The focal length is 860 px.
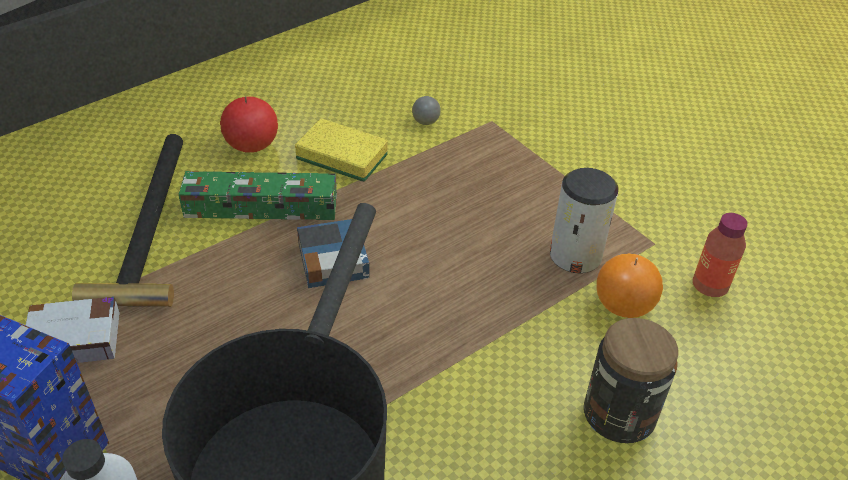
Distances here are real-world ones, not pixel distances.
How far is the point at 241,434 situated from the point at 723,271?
1.910 ft

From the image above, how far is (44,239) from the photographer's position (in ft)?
3.576

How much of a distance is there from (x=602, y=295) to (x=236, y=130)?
54.2 cm

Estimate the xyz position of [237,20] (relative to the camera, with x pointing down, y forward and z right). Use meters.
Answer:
(-0.356, 1.394, -0.302)

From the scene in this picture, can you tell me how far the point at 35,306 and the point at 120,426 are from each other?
187mm

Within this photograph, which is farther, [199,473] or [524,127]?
[524,127]

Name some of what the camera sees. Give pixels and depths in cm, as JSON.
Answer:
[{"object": "bottle", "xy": [721, 256], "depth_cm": 100.5}, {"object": "box", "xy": [80, 326], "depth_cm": 95.0}]

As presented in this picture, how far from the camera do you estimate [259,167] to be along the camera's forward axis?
120.5 cm

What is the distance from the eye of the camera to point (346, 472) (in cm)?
85.7

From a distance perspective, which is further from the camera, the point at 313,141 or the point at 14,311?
the point at 313,141

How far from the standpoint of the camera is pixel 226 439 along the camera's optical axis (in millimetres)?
881

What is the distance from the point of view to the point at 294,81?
1.362 m

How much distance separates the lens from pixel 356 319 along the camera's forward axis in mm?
1008

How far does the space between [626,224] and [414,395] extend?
0.396 meters

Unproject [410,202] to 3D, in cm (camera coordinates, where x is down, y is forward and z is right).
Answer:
(-5.1, 116.0, -1.8)

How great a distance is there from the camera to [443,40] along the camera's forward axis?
146.3cm

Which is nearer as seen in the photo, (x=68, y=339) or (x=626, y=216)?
(x=68, y=339)

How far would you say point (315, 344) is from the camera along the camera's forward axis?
0.852 meters
